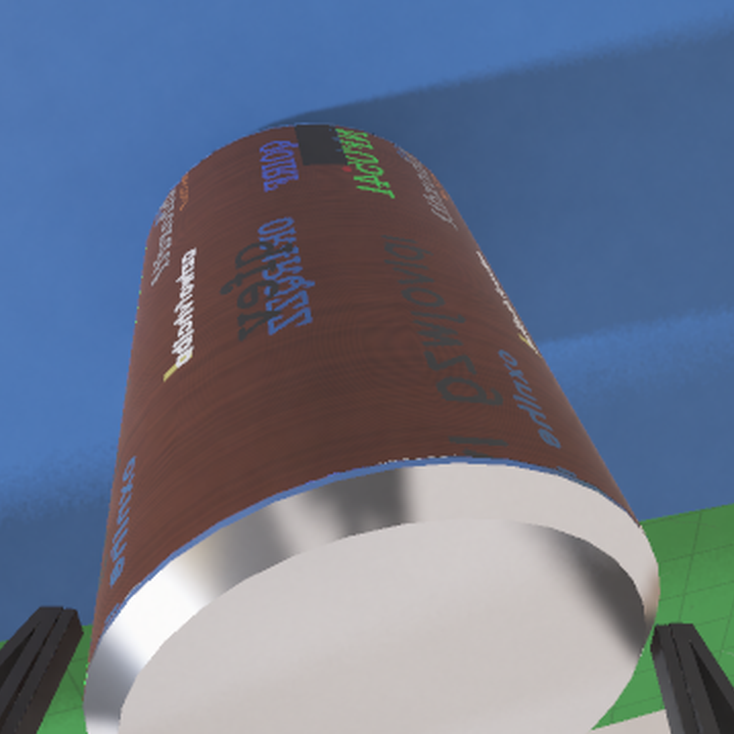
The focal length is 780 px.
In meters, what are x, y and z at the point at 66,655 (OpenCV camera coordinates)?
(-0.044, 0.042, 0.125)

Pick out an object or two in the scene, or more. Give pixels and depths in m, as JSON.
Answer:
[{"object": "can", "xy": [346, 512], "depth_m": 0.082}]

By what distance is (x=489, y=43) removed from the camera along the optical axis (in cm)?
16.2

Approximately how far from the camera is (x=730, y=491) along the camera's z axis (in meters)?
0.271

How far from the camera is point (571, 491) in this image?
8.9cm

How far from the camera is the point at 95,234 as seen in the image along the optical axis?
175mm

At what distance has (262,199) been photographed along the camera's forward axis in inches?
5.39

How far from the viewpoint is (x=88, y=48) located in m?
0.151

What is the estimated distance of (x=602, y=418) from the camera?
9.34 inches

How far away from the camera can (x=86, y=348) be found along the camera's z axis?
0.632ft
